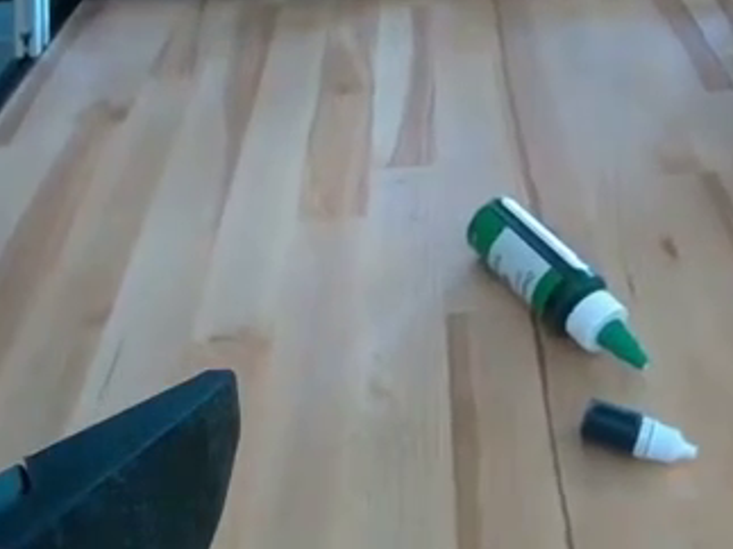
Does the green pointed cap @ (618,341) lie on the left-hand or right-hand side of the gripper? right
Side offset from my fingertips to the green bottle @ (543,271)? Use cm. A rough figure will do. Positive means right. 4
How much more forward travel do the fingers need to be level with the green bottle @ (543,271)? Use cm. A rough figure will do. 24
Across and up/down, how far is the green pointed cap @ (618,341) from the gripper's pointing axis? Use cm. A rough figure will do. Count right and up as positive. (7, -9)
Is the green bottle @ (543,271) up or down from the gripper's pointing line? down
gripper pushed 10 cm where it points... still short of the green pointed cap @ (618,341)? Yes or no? yes
